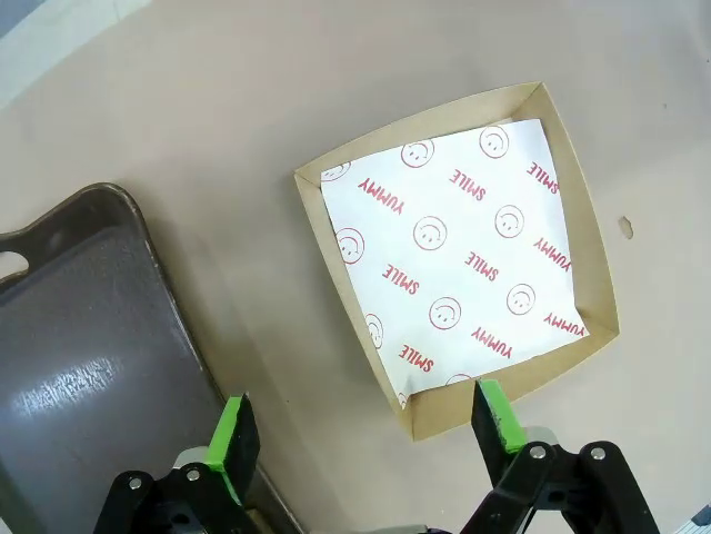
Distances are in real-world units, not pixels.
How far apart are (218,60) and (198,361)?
0.533ft

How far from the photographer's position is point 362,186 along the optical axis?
0.196m

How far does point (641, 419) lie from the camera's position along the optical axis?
0.745ft

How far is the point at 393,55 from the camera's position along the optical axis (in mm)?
193

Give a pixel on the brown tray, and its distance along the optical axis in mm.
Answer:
(79,356), 202 mm

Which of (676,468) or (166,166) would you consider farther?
(676,468)

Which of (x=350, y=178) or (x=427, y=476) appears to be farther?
(x=427, y=476)

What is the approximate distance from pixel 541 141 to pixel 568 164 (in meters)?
0.018

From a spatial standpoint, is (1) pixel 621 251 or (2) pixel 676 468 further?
(2) pixel 676 468

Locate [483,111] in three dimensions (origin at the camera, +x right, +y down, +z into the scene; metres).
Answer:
(0.064, -0.079, 0.181)

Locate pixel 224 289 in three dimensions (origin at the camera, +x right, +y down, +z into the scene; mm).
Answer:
(-68, 9, 204)

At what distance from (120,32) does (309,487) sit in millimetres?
302

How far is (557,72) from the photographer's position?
0.196 metres

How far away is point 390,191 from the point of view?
0.198 metres

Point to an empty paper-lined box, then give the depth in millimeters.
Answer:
[456,257], 205 millimeters

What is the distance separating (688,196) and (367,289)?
23.5 centimetres

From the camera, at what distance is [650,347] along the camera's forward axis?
0.720 feet

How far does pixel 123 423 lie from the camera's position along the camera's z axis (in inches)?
8.16

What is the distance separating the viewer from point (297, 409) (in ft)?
0.701
